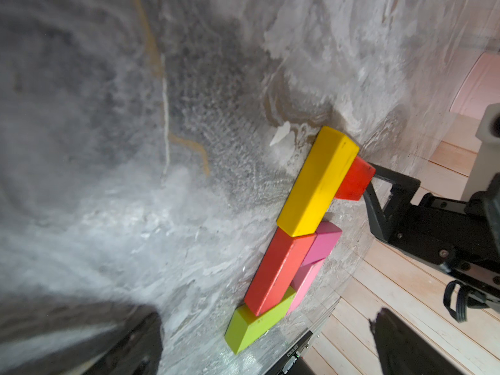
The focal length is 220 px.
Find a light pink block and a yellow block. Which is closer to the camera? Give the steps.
Light pink block: pixel (305, 276), depth ≈ 18.6 cm
Yellow block: pixel (333, 153), depth ≈ 11.2 cm
Comparison: 11.2 < 18.6
Closer: yellow block
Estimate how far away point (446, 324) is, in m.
0.560
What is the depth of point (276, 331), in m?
0.273
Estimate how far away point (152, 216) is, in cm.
6.9
